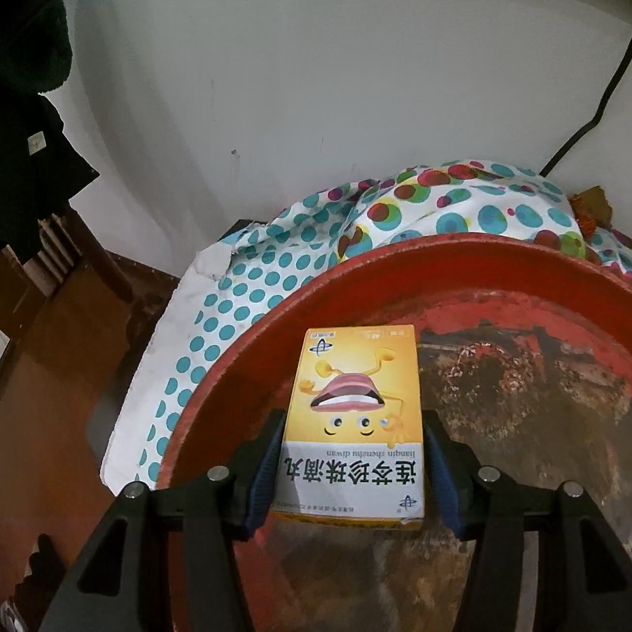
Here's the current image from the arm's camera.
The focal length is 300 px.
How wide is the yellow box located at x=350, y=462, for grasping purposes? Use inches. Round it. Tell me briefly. Maybe 2 in.
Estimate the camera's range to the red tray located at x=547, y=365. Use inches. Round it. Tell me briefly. Close to 6 in.
